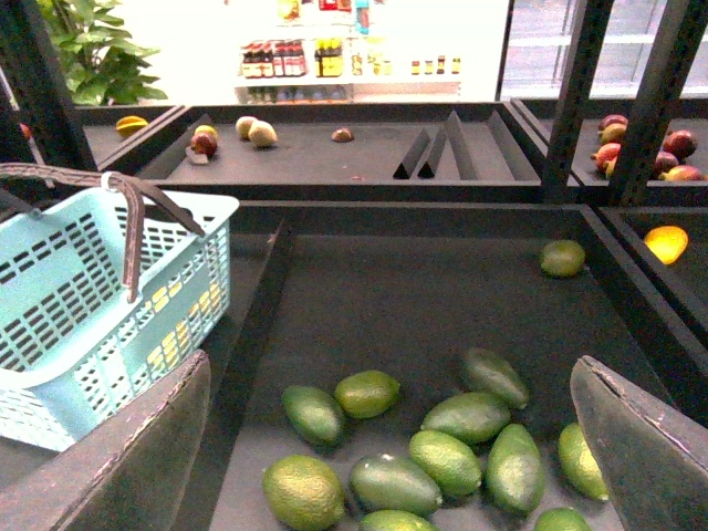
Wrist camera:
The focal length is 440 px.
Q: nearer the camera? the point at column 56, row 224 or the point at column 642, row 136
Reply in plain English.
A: Of the point at column 56, row 224 and the point at column 642, row 136, nearest the camera position is the point at column 56, row 224.
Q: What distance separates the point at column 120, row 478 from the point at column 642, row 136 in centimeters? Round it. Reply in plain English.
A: The distance separating the point at column 120, row 478 and the point at column 642, row 136 is roughly 97 centimeters.
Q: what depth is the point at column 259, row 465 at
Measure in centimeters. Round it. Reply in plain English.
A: The distance between the lens and the point at column 259, row 465 is 51 centimeters.
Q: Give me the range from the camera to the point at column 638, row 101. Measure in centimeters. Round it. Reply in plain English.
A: The point at column 638, row 101 lies at roughly 79 centimeters from the camera.
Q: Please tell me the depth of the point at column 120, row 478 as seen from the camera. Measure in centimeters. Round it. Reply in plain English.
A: The camera is separated from the point at column 120, row 478 by 7 centimeters.
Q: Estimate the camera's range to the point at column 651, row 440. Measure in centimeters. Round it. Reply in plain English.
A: The point at column 651, row 440 sits 8 centimeters from the camera.
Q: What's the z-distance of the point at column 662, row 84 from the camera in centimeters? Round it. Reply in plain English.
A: In camera coordinates, the point at column 662, row 84 has a depth of 74 centimeters.
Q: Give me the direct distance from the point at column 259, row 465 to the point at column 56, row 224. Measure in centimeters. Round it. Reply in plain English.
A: The 3D distance between the point at column 259, row 465 and the point at column 56, row 224 comes to 46 centimeters.
